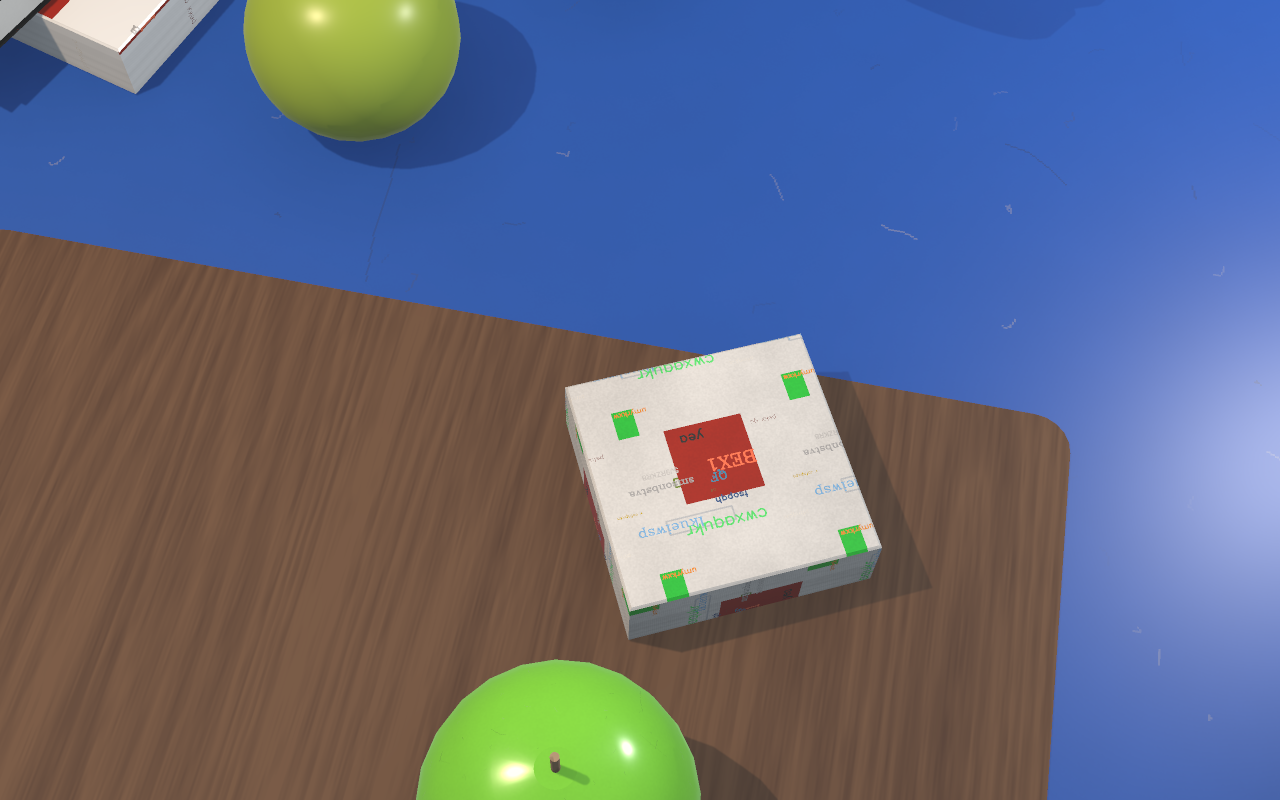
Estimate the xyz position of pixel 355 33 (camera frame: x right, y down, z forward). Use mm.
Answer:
(-97, -125, 525)

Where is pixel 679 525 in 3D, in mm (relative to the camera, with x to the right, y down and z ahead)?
(12, 39, 480)

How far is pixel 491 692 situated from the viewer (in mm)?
417

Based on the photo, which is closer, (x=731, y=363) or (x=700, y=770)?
(x=700, y=770)

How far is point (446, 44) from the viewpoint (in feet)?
1.80

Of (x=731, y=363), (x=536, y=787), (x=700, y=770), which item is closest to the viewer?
(x=536, y=787)

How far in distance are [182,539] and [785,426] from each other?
200 mm

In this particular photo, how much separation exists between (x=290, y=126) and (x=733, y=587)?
255 mm

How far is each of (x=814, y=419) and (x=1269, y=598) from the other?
15.9 centimetres

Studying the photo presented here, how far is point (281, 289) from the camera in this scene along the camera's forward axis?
0.55 metres

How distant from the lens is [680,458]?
0.49 metres

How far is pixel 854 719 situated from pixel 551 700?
116 mm

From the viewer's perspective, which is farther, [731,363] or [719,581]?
[731,363]

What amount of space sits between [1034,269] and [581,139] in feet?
0.58

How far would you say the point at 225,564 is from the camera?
498 millimetres

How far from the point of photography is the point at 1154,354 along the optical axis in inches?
21.47

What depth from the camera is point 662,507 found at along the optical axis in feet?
1.58

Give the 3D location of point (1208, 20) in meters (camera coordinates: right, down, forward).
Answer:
(0.230, -0.153, 0.622)

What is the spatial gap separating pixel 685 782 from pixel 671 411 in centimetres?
13.1

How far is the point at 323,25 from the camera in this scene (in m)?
0.52

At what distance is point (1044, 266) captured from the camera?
1.845ft

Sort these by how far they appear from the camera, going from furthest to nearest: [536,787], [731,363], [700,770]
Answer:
[731,363] > [700,770] > [536,787]

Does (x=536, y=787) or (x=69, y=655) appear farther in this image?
(x=69, y=655)
